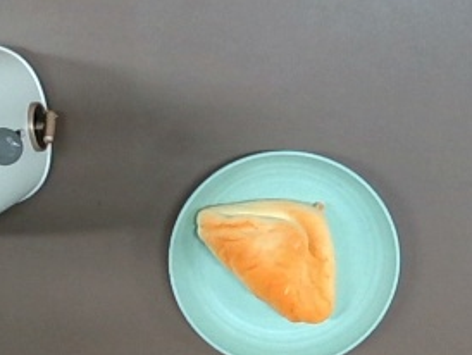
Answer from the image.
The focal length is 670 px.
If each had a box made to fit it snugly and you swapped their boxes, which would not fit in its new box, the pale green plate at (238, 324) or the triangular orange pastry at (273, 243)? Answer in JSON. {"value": "the pale green plate"}
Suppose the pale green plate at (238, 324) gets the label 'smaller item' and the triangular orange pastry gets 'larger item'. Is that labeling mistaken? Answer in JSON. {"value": "yes"}
